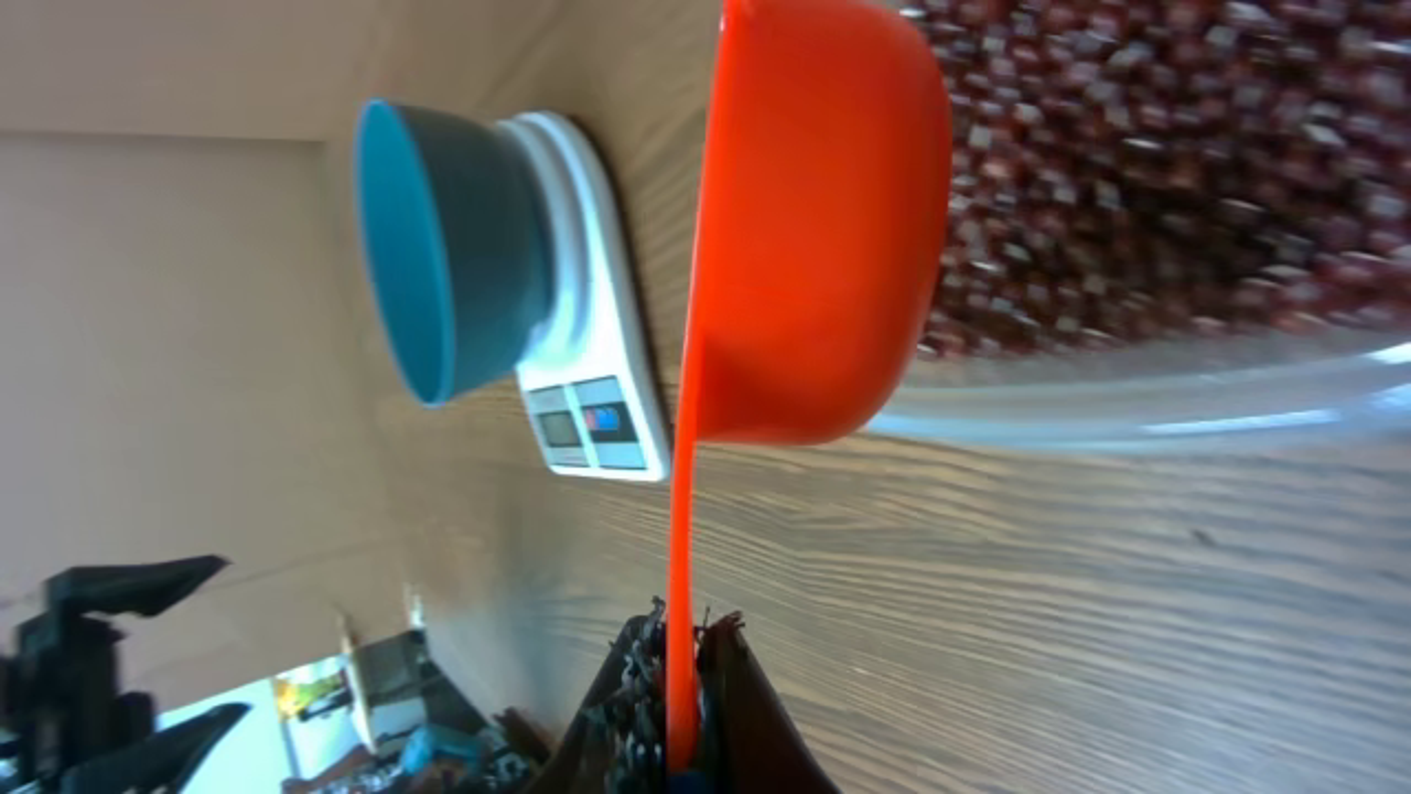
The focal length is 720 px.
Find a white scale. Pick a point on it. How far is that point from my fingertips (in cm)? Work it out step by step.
Where the fingertips would meet: at (697, 656), depth ≈ 9.5 cm
White scale: at (585, 373), depth ≈ 41.7 cm
Ahead = object depth − fingertip depth = 41.7 − 9.5 = 32.2 cm
Right of the fingertips ≈ -6.6 cm
Down from the fingertips ≈ -4.7 cm
Distance = √(ahead² + right² + down²) = √(32.2² + (-6.6)² + (-4.7)²) = 33.2 cm
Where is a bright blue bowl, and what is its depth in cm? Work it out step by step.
Pixel: (448, 206)
Edges: (428, 111), (482, 382)
Apparent size = √((482 − 428)² + (382 − 111)²) = 276 px
True size ≈ 13.6 cm
Depth = focal length × true size / apparent size = 720 × 13.6 / 276 = 35.5 cm
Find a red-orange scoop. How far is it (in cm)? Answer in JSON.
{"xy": [825, 179], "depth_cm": 8.9}
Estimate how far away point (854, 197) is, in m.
0.09
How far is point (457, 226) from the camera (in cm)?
33.0
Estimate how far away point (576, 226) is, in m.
0.37
